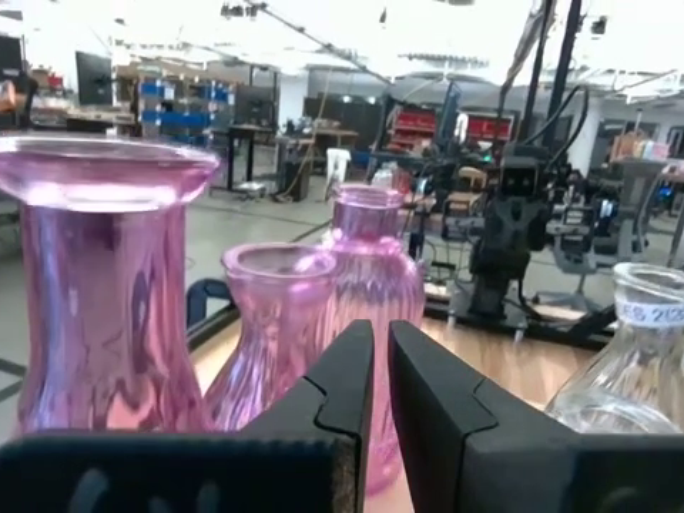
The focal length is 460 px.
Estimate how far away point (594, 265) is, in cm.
292.0
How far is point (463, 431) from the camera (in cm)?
6.0
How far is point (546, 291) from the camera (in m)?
3.468
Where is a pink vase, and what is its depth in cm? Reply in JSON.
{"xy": [379, 297], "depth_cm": 18.2}
